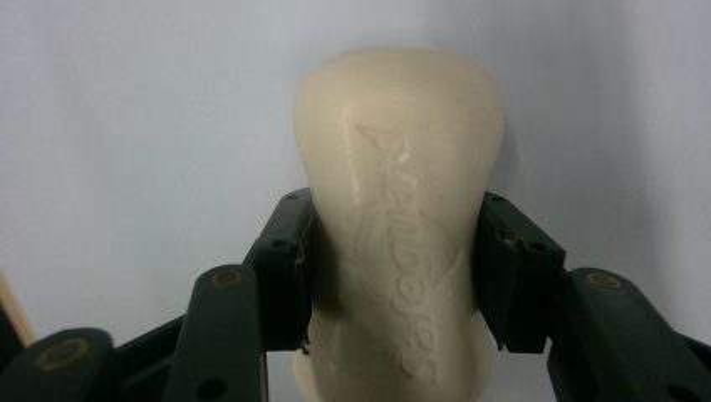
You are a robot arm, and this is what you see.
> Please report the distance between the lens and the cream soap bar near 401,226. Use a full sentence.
The camera depth at the cream soap bar near 401,226 is 7.0 centimeters.
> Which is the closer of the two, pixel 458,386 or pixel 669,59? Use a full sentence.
For pixel 458,386 versus pixel 669,59, closer to the camera is pixel 458,386.
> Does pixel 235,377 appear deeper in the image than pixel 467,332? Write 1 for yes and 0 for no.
0
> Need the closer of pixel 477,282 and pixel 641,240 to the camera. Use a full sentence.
In the depth comparison of pixel 477,282 and pixel 641,240, the closer one is pixel 477,282.
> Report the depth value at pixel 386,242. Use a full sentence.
Seen from the camera, pixel 386,242 lies at a depth of 7.1 centimeters.
